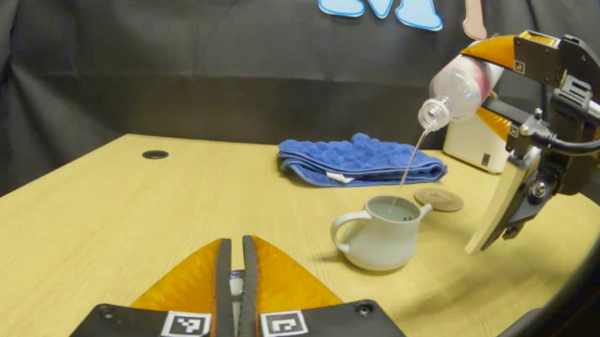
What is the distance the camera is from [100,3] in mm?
399

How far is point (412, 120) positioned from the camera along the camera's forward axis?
72.0 centimetres

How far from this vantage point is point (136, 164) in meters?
0.443

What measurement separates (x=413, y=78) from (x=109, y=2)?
2.830 ft

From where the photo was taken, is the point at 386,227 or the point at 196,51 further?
the point at 196,51

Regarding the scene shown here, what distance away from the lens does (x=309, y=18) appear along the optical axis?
0.559m

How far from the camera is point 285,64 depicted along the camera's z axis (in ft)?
1.939

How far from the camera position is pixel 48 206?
0.237 metres

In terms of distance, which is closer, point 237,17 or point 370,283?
point 370,283

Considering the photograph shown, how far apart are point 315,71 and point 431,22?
16.57 inches

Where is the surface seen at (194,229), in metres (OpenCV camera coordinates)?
(-0.120, 0.087, 0.293)

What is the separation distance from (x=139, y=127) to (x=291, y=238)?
1.813 ft

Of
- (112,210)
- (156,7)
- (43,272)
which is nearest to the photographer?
(43,272)

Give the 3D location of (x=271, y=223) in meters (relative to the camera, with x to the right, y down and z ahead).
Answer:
(-0.033, 0.082, 0.337)

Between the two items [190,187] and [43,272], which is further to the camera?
[190,187]

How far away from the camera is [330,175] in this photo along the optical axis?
48.4cm

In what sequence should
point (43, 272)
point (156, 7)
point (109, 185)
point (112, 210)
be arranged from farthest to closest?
point (156, 7)
point (109, 185)
point (112, 210)
point (43, 272)

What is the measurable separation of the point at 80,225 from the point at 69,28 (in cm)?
62.3

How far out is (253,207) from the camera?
374 mm

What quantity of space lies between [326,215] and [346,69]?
44.1 centimetres

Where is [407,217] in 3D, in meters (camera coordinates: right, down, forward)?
(0.116, 0.061, 0.264)

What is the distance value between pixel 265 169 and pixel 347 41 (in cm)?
42.0

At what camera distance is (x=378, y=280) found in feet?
0.804
